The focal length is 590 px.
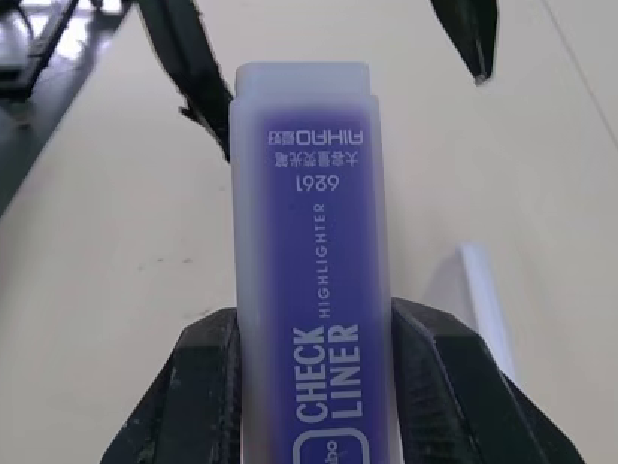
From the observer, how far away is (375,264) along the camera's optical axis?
0.092m

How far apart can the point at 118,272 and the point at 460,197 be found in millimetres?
214

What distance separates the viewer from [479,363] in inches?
2.97

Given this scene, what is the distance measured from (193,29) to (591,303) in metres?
0.257

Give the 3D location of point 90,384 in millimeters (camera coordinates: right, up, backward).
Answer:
(-105, -73, -269)

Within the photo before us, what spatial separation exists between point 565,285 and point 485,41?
0.190 m

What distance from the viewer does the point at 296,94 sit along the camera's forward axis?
3.70 inches

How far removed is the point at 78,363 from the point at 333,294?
0.748 ft

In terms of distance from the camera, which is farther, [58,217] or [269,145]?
[58,217]

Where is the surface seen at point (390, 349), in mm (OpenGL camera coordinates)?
(13, -19, -92)

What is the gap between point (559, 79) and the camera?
1.611 ft

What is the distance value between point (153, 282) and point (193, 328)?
23.8 cm

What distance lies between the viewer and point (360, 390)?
0.289ft

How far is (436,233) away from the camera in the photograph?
355mm

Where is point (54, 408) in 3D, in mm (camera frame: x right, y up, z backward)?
(-118, -82, -258)

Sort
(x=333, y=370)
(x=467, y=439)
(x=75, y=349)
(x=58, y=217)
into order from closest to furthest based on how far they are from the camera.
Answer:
1. (x=467, y=439)
2. (x=333, y=370)
3. (x=75, y=349)
4. (x=58, y=217)

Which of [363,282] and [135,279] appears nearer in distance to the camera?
[363,282]

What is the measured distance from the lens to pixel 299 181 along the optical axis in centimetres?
9.1

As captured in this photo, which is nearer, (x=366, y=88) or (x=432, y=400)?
(x=432, y=400)

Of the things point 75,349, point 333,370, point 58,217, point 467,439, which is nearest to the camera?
point 467,439

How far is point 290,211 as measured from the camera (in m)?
0.090

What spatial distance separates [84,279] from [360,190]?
26.1cm

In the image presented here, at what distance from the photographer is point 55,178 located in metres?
0.377
